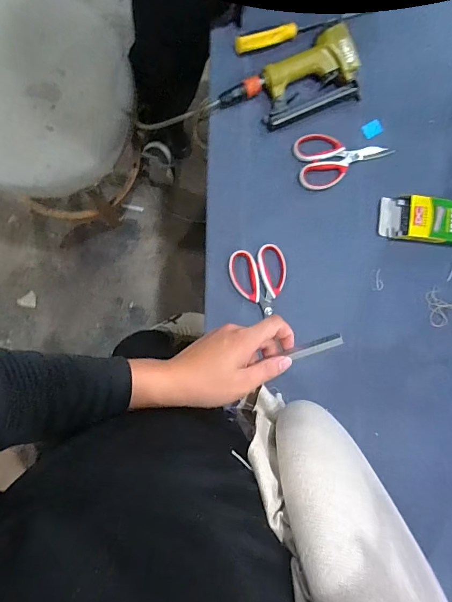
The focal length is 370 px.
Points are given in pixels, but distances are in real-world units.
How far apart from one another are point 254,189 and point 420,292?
0.373 m

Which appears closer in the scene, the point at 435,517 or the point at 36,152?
the point at 435,517

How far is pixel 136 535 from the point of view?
30.9 centimetres

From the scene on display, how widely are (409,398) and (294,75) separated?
2.061 feet

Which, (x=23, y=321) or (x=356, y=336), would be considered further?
(x=23, y=321)

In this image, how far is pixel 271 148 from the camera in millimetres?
682

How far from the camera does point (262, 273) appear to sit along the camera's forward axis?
0.667 m

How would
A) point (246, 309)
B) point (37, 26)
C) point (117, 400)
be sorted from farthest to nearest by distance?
point (37, 26), point (246, 309), point (117, 400)

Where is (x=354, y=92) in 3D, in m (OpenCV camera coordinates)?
(0.232, -0.377, 0.678)

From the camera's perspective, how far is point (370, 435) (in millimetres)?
698

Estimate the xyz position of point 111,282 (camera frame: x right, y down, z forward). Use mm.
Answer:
(-424, -69, 1393)

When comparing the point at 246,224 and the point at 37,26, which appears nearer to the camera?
the point at 246,224

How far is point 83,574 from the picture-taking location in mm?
283

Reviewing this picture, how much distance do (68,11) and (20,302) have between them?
0.916 m

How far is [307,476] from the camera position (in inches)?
14.38

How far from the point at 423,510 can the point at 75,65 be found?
1130mm

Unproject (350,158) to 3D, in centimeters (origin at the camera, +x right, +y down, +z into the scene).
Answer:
(23.0, -26.4, 69.3)

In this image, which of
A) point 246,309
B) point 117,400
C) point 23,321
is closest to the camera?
point 117,400

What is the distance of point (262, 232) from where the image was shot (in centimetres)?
68.1

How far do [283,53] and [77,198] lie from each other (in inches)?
35.98

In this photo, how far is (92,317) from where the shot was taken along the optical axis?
137.3 cm

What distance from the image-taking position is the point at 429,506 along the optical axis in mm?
699

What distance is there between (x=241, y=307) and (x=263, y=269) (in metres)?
0.078
